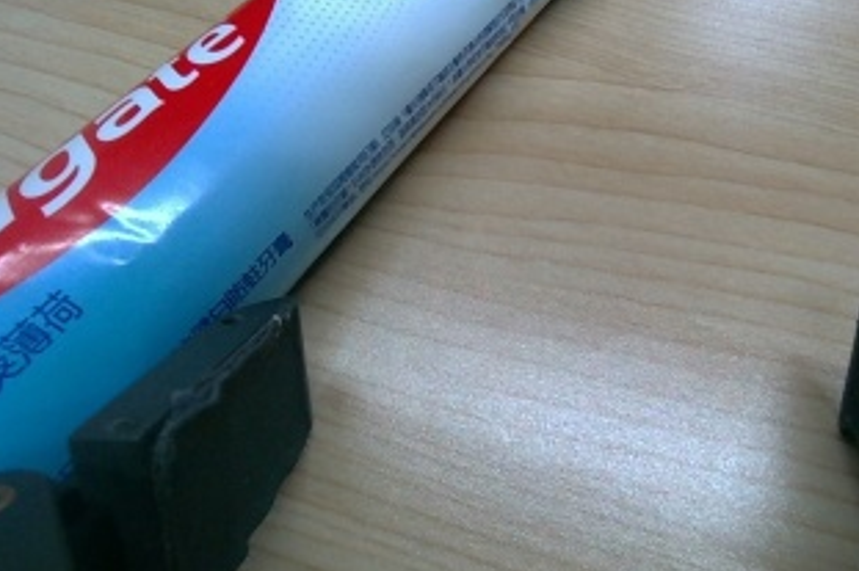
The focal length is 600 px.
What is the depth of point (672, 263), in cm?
11.6
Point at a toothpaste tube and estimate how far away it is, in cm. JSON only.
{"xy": [175, 216], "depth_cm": 8.4}
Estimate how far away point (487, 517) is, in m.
0.096
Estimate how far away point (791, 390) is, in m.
0.106
